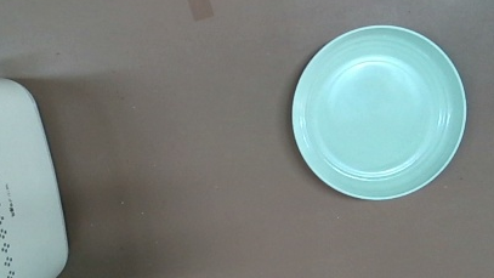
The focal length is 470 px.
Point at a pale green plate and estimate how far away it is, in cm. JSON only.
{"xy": [379, 98], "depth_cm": 54.7}
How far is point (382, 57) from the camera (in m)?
0.541
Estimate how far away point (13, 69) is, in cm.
55.2
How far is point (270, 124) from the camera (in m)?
0.558
